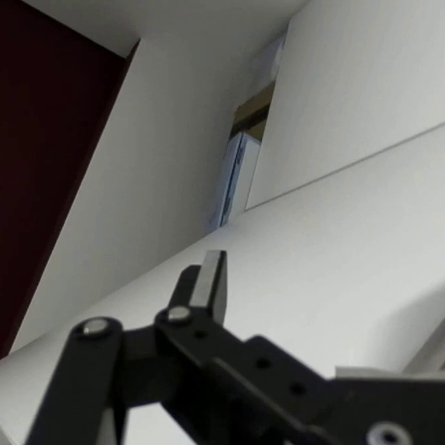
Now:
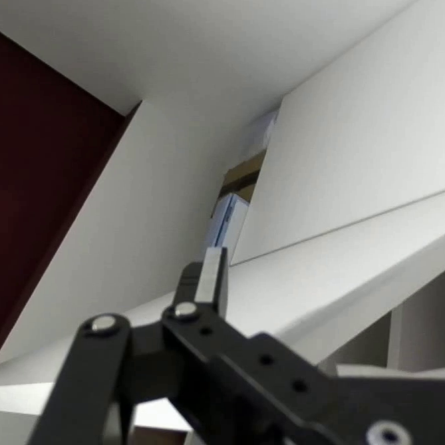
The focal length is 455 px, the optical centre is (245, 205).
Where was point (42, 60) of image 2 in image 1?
[29, 5]
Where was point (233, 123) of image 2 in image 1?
[239, 55]
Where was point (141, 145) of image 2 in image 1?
[144, 88]
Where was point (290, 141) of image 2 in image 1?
[299, 69]
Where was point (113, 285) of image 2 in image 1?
[131, 236]
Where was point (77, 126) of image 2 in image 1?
[76, 75]
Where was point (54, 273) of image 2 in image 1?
[70, 229]
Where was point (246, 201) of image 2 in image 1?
[257, 140]
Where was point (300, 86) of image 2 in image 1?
[307, 5]
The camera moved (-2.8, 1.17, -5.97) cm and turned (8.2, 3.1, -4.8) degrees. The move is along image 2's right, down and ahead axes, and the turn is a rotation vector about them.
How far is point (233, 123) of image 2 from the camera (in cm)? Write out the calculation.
In image 1: (239, 55)
Lens distortion: small
Without the rotation = (239, 55) rotated by (-8.2, -3.1, 4.8) degrees = (224, 123)
Shift in x = 224 - 233 = -9 px, too small to triangulate
Estimated depth ≈ 158.2 cm
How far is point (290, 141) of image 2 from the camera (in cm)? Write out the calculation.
In image 1: (299, 69)
Lens distortion: small
Without the rotation = (299, 69) rotated by (-8.2, -3.1, 4.8) degrees = (281, 142)
Shift in x = 281 - 290 = -9 px, too small to triangulate
Estimated depth ≈ 120.0 cm
